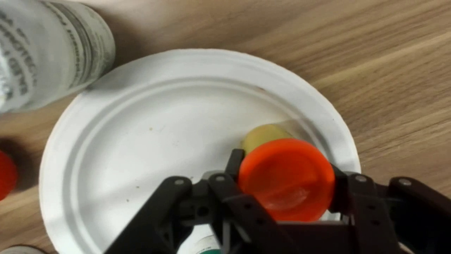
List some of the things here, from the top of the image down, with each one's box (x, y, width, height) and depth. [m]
- clear plastic bottle: [0, 0, 115, 113], 0.096 m
- white paper plate: [39, 49, 321, 205], 0.168 m
- yellow round object: [241, 124, 53, 31], 0.161 m

